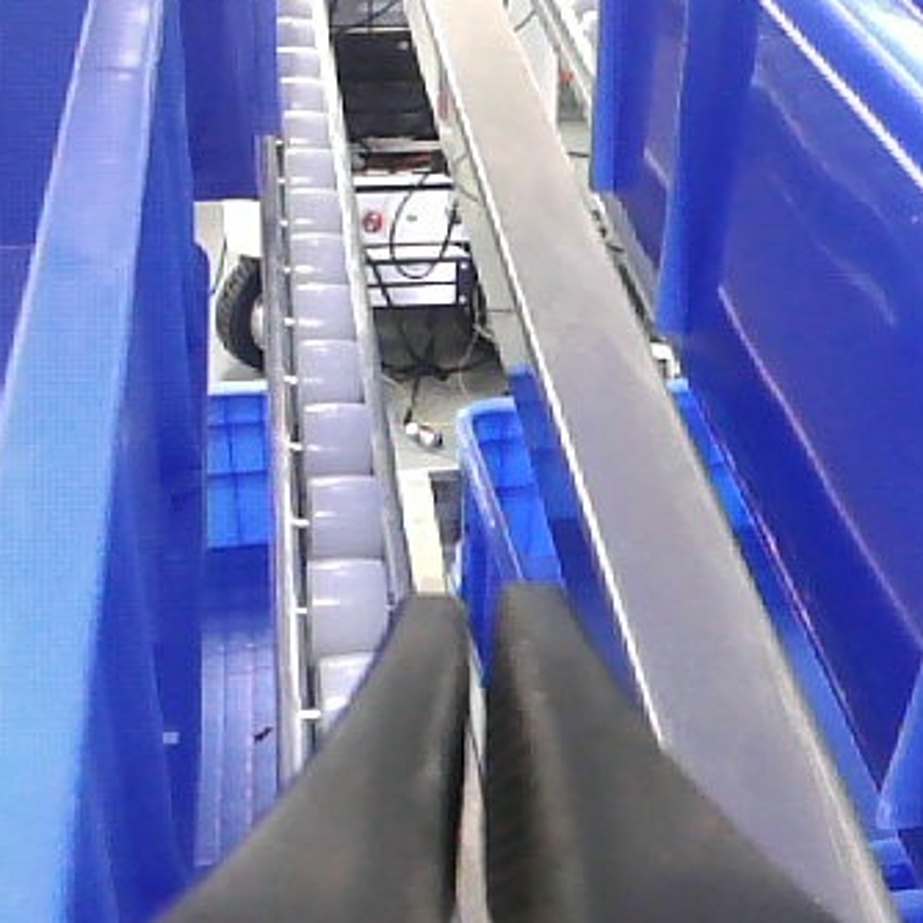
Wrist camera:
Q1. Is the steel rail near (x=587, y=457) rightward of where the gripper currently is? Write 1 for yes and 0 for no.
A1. 1

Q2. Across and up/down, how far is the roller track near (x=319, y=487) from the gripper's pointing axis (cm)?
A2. left: 4.7 cm / down: 12.8 cm

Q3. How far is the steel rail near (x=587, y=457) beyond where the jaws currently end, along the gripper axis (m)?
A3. ~0.202 m

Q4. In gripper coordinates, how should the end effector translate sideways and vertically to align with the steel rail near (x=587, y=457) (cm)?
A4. right: 2.8 cm / down: 8.0 cm

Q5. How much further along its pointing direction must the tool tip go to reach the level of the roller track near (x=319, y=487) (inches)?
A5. ~11.0 in

